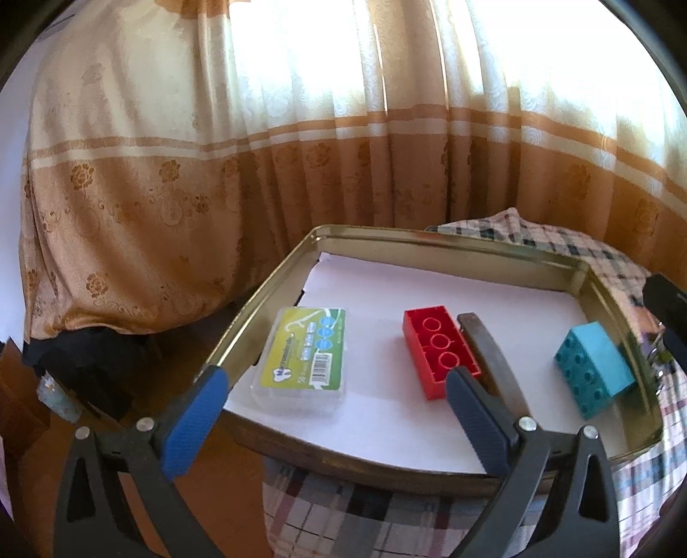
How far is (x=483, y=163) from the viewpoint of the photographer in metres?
0.451

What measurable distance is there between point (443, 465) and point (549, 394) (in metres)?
0.092

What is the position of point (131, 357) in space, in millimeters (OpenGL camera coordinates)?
(-772, -240, -751)

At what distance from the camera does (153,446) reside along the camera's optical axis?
0.054 m

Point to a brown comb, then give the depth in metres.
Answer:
(494, 356), 0.134 metres

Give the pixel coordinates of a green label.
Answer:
[307, 361]

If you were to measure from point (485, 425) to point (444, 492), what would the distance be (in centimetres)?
5.3

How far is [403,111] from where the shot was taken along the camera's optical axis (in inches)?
18.20

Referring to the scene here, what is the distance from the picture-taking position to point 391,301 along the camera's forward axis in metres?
0.218

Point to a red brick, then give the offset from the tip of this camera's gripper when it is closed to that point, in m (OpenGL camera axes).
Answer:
(438, 352), offset (0.063, -0.001, -0.019)

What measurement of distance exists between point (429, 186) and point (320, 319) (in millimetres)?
485

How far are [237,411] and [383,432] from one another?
0.089 m

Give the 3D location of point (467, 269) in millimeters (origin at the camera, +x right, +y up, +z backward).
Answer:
(126, 23, -229)

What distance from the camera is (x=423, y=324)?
16.7 centimetres

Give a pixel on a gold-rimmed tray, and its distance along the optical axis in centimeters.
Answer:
(258, 309), 17.6 centimeters

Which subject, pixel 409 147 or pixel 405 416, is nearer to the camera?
pixel 405 416

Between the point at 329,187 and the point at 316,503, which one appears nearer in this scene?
the point at 316,503

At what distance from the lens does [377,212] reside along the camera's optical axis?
0.673 meters

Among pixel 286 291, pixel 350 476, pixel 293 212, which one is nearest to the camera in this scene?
pixel 350 476

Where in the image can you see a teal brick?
[595,369]

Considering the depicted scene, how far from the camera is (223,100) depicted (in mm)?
766

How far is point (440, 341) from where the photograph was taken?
15.8 centimetres
